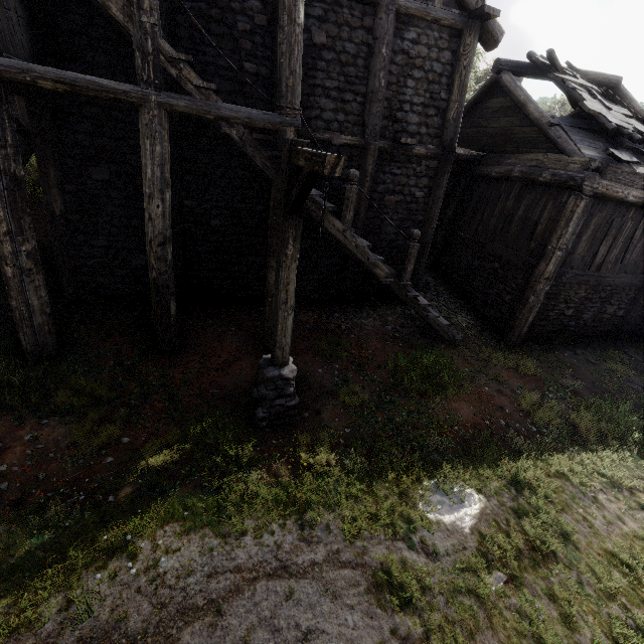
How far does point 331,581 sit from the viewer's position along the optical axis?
3.94 metres

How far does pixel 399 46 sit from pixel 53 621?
1178cm

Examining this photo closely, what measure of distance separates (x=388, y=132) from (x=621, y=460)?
9.32m

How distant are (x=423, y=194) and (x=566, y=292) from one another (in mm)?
5584

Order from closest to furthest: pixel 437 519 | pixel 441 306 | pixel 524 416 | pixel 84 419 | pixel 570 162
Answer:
pixel 437 519
pixel 84 419
pixel 524 416
pixel 570 162
pixel 441 306

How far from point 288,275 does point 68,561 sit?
4.39 meters

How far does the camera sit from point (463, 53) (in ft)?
27.0

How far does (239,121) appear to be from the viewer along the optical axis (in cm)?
583

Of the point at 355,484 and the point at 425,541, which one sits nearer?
the point at 425,541

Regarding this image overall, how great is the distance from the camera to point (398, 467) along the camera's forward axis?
5.62 metres

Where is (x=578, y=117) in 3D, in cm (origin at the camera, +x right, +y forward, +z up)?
(831, 1045, 665)

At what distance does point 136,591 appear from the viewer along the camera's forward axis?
11.7ft

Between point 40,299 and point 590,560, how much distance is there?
405 inches

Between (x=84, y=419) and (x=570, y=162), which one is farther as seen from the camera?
(x=570, y=162)

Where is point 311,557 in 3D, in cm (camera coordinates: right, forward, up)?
(-14, 412, -302)

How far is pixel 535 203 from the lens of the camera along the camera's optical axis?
389 inches

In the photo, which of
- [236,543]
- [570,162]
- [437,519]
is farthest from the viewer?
[570,162]

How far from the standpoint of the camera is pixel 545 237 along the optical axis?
375 inches

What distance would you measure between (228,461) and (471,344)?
7998 millimetres

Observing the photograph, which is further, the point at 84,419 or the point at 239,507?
the point at 84,419

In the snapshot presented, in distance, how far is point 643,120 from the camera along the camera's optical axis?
36.0 ft

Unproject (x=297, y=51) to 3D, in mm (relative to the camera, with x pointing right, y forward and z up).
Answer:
(-429, 5602, 4700)

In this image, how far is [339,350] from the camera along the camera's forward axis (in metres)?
8.60
